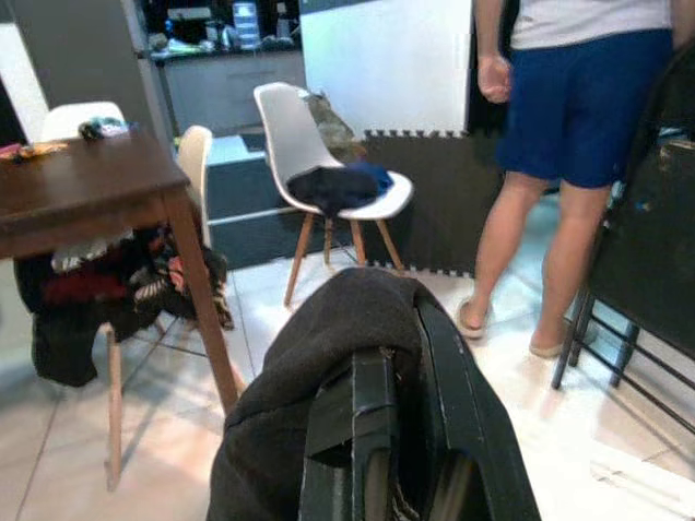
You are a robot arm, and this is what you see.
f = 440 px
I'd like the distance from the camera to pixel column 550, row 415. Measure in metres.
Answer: 1.066 m
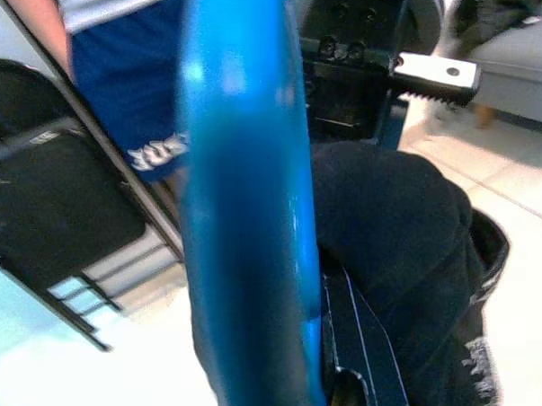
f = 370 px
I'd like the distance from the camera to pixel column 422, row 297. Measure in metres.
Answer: 0.102 m
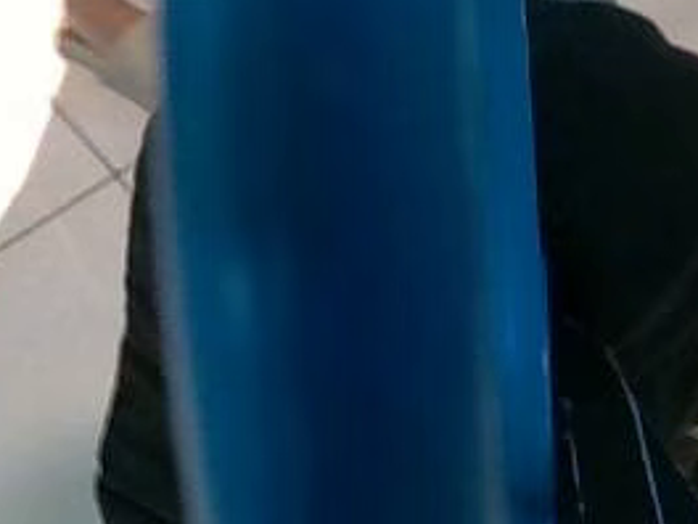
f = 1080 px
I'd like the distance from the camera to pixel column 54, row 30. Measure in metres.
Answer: 1.188 m
